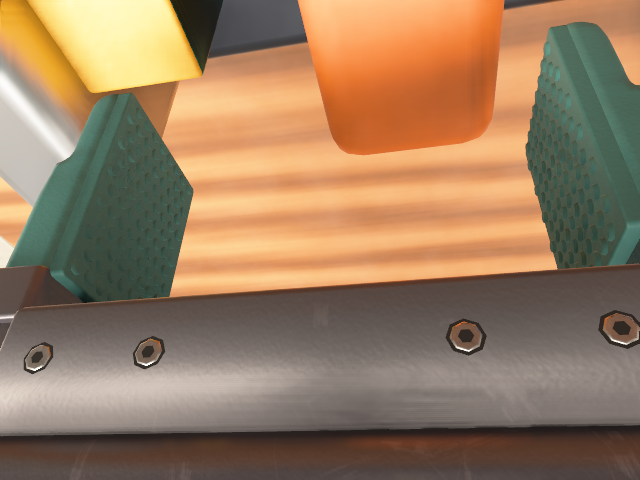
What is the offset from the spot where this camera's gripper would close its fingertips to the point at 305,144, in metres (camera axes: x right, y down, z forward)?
(-0.014, -0.033, 0.199)

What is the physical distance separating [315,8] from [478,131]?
0.06m

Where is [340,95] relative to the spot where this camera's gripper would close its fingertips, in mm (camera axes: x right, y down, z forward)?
(1, -9, 8)

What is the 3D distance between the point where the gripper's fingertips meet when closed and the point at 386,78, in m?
0.02

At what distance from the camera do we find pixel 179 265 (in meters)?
0.45

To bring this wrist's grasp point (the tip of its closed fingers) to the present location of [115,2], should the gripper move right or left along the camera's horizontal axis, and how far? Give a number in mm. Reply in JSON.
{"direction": "left", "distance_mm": 61}

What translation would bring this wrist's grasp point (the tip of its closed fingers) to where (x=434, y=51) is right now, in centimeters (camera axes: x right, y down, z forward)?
(2.4, -1.7, -0.5)

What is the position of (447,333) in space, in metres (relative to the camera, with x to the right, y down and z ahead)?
(0.016, 0.012, 0.063)

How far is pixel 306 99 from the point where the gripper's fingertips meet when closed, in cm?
17.8

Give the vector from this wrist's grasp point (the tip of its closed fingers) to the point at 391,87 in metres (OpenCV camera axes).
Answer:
(0.014, -0.010, 0.004)

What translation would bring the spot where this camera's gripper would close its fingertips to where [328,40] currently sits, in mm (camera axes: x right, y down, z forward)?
(-3, -19, -5)

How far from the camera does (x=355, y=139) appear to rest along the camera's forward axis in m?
0.15

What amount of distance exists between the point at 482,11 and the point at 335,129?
2.02 inches

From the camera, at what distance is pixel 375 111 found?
13.9 cm

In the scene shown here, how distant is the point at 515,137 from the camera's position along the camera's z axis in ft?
1.04

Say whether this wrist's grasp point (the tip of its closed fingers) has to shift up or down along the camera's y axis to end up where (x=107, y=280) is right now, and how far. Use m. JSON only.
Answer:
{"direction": "down", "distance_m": 0.039}

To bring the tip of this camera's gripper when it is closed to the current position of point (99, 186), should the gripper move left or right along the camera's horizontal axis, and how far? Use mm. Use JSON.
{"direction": "left", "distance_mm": 51}

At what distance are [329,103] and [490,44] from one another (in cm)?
4.4

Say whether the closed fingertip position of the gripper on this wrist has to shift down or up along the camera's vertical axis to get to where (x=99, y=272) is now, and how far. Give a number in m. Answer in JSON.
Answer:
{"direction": "down", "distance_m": 0.037}

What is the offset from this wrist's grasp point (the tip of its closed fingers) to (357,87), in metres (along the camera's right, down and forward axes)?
(0.005, -0.011, 0.005)
